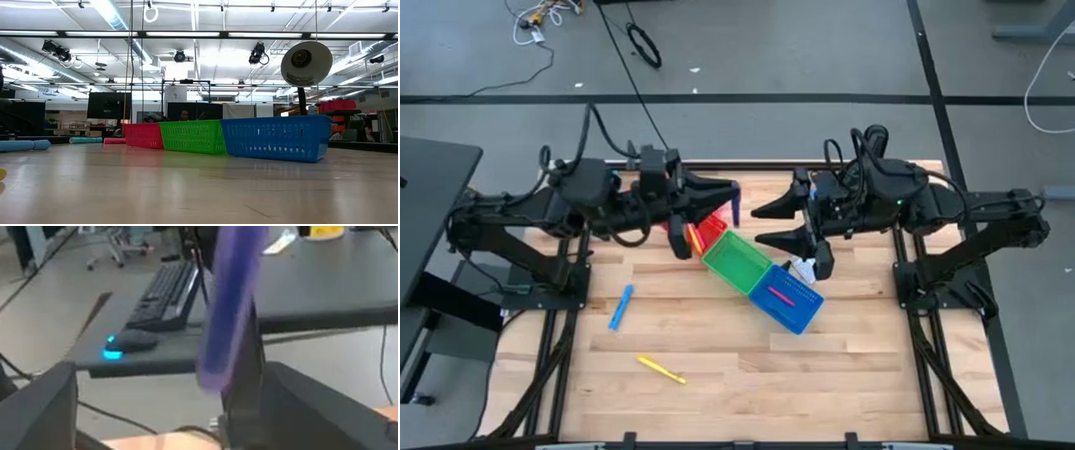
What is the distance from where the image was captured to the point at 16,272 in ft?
18.04

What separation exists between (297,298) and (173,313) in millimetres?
301

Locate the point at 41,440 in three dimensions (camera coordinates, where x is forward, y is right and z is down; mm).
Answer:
(72, -25, 16)

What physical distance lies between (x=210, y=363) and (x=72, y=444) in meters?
0.05

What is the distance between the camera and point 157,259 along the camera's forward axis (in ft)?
15.82

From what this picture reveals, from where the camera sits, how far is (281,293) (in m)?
1.02

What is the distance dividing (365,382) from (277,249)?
136.0 centimetres

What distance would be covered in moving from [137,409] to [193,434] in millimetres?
1657

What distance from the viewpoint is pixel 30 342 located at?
11.609 feet

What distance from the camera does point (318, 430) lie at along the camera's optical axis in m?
0.08

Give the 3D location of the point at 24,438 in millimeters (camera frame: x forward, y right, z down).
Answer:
(65, -25, 15)

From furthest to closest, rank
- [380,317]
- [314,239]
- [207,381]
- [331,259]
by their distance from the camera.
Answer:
[314,239] → [331,259] → [380,317] → [207,381]

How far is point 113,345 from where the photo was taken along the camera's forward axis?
1.07m

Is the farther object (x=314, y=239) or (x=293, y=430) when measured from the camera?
(x=314, y=239)

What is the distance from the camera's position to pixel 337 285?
1008 mm

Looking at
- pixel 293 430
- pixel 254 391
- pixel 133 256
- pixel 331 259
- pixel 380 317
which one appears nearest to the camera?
pixel 293 430

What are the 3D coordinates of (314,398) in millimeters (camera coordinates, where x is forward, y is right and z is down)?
(89, 21, 11)

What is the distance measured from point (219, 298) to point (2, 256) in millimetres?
6323

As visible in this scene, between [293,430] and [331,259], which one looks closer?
[293,430]

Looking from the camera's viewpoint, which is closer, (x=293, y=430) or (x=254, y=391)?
(x=293, y=430)

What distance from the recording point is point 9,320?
13.331 feet

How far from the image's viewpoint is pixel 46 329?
369.3 centimetres

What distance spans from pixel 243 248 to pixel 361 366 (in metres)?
2.58
